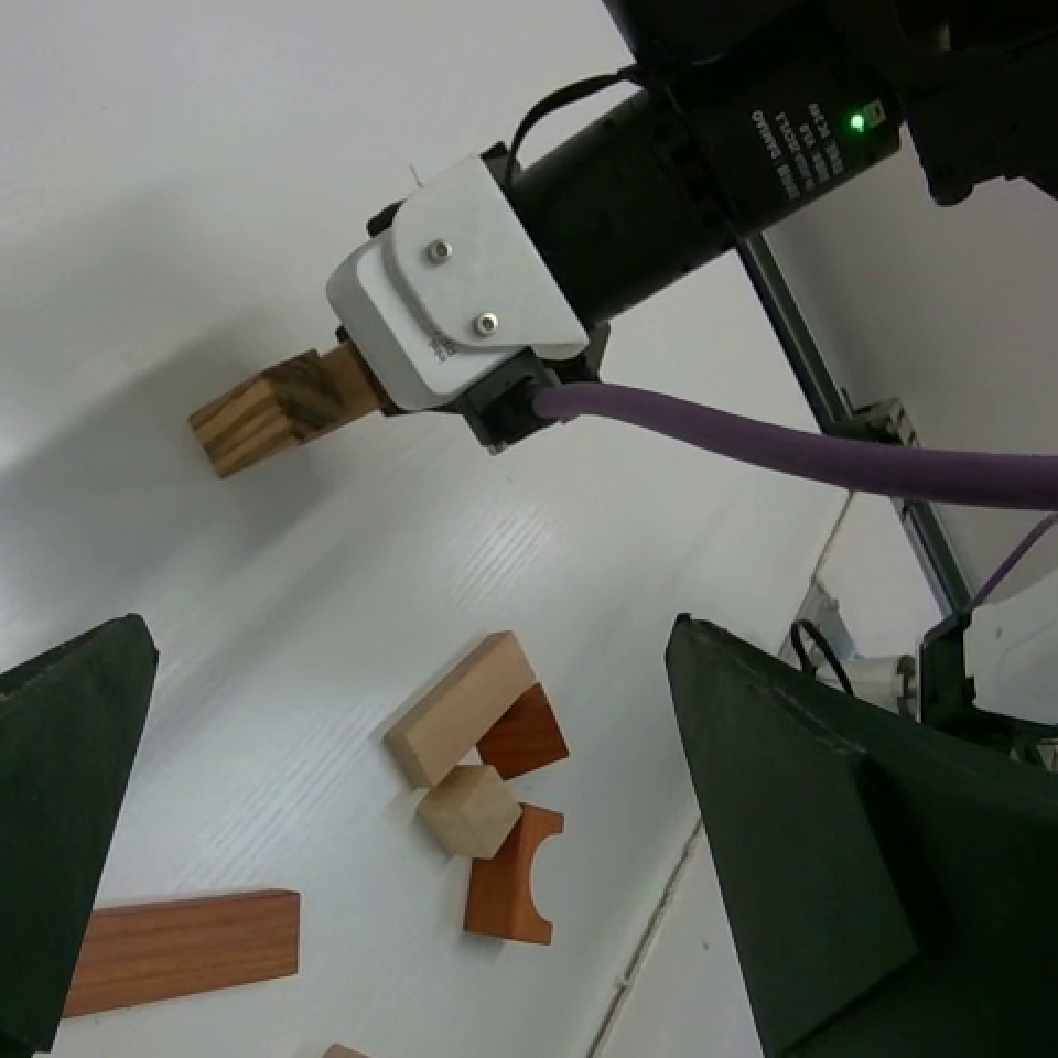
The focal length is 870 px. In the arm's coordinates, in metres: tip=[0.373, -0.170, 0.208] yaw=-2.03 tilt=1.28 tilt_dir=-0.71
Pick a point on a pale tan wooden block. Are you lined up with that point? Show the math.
Pale tan wooden block: pixel (472, 810)
Going straight down, the gripper lands at: (50, 729)
Error right in the picture ≈ 0.178 m
Error up in the picture ≈ -0.027 m
Picture right, in the arm's axes = (cos(yaw), sin(yaw)) = (cos(-2.03), sin(-2.03)) = (-0.443, -0.896)
Picture up, in the arm's axes = (-sin(yaw), cos(yaw)) = (0.896, -0.443)
Move = error right * picture right + error up * picture up = 0.178 * (-0.443, -0.896) + (-0.027) * (0.896, -0.443) = (-0.103, -0.148) m
Target = tip + move = (0.373, -0.170) + (-0.103, -0.148) = (0.270, -0.318) m
Distance to move = sqrt((-0.103)^2 + (-0.148)^2) = 0.180 m
Lined up (within 0.02 m)? 0.180 >= 0.02, so no
